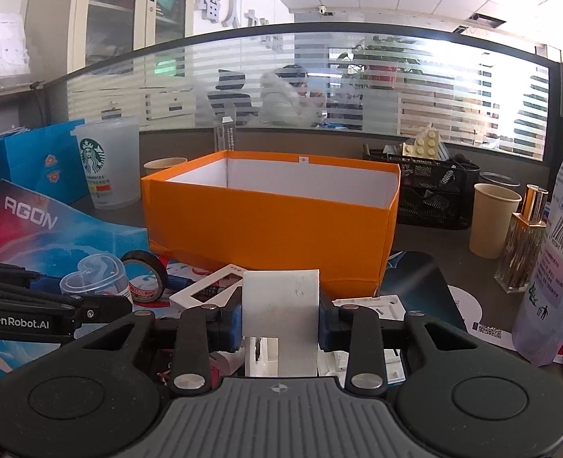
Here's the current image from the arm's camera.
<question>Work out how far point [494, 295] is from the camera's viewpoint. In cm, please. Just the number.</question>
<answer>28.0</answer>
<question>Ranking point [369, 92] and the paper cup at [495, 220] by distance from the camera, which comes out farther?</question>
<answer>point [369, 92]</answer>
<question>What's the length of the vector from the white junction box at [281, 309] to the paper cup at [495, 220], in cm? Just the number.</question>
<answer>36.0</answer>
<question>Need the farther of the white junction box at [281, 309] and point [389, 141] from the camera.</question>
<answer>point [389, 141]</answer>
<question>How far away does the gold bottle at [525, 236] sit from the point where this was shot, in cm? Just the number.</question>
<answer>25.4</answer>
